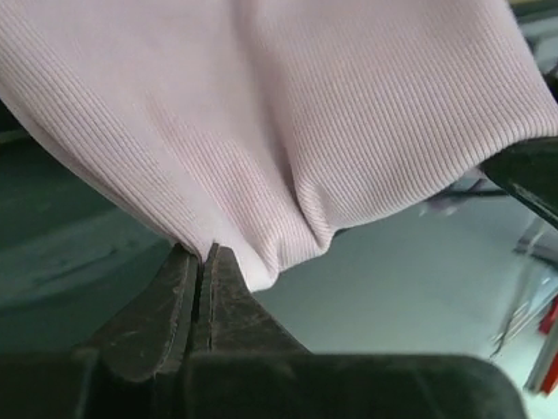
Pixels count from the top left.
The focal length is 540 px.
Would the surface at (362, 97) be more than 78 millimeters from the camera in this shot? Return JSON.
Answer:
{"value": true}
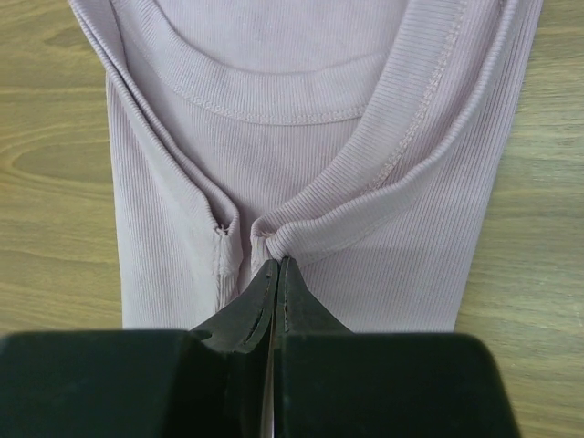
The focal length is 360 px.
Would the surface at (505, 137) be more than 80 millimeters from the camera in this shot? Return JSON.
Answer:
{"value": true}
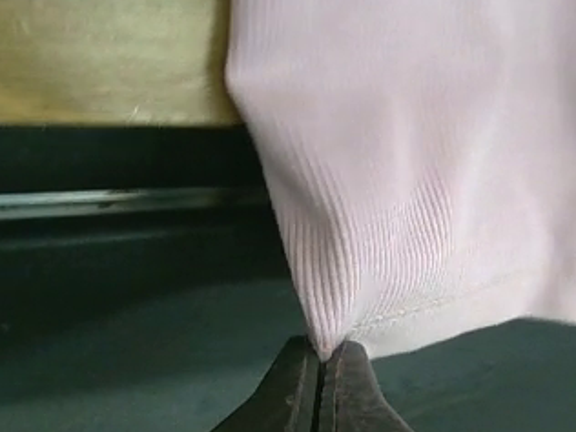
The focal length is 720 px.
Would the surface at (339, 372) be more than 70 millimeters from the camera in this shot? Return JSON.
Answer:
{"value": true}
